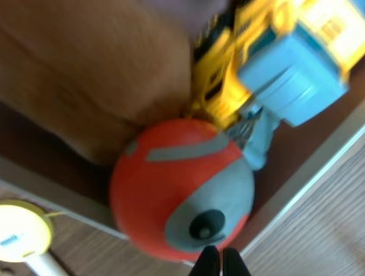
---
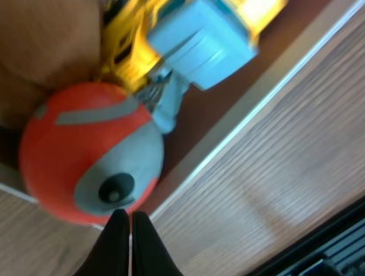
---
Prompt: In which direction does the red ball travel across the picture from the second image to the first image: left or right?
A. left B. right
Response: B. right

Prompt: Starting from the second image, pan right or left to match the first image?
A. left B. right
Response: A. left

